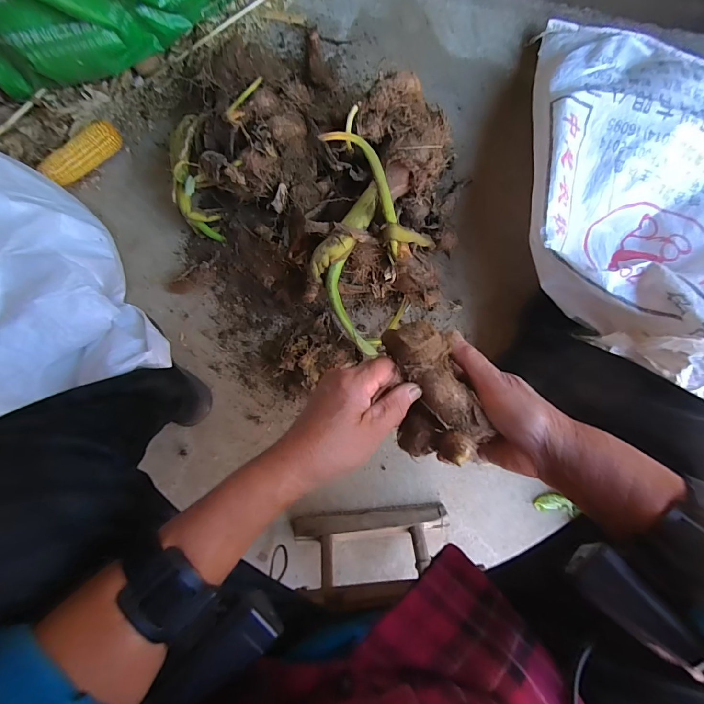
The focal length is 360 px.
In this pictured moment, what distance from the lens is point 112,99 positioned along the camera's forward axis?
2.071 feet

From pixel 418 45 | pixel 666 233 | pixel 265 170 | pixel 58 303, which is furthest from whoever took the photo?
pixel 418 45

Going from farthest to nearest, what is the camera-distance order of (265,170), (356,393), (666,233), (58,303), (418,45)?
(418,45)
(666,233)
(265,170)
(58,303)
(356,393)

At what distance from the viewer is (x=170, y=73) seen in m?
0.637

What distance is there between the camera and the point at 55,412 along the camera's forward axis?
311 mm

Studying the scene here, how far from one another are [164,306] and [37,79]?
0.410m

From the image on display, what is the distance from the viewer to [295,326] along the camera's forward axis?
0.647 metres

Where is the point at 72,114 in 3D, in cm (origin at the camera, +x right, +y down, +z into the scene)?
(-47.5, -40.4, 61.5)

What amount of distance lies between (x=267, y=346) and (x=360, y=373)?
0.418m

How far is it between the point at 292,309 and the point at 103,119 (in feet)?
1.527

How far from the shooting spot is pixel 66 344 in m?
0.485

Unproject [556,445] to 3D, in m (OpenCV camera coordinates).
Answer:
(0.145, 0.066, 0.256)

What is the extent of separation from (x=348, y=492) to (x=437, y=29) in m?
0.860

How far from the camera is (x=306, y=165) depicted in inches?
21.78

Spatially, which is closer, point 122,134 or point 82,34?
point 82,34

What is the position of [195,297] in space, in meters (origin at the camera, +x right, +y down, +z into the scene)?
(-0.277, -0.097, 0.642)

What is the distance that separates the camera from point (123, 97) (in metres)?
0.635

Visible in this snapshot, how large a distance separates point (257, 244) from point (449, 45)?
51.5 cm

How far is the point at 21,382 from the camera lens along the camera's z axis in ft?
1.532

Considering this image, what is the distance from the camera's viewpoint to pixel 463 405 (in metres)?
0.274

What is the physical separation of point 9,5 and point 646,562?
0.952 metres

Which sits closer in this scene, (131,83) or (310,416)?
(310,416)

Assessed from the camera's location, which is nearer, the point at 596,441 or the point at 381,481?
the point at 596,441
